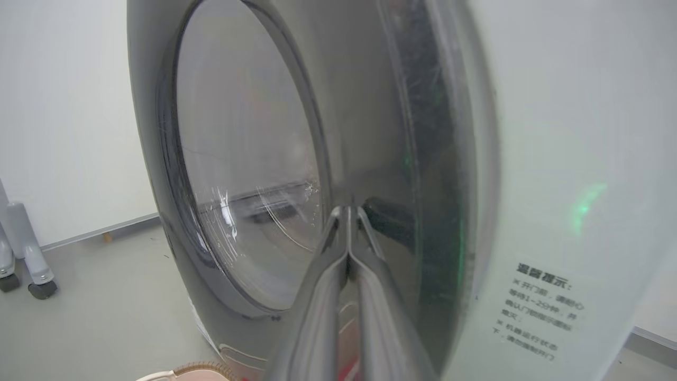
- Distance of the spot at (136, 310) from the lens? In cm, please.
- 72.5cm.
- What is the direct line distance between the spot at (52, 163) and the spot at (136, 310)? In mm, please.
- It comes to 519mm.
